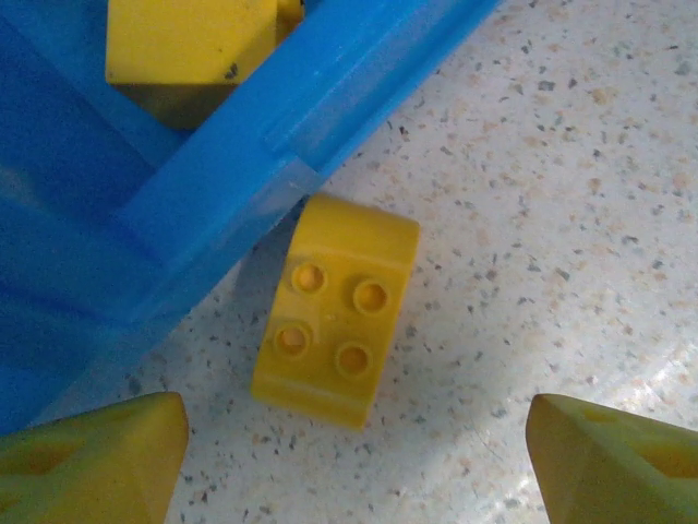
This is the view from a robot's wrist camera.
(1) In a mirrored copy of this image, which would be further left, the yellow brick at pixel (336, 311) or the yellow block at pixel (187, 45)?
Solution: The yellow brick
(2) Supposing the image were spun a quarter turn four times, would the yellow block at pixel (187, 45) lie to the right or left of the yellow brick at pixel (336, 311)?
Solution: Left
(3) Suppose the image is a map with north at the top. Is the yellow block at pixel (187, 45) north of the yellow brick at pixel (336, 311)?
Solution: Yes
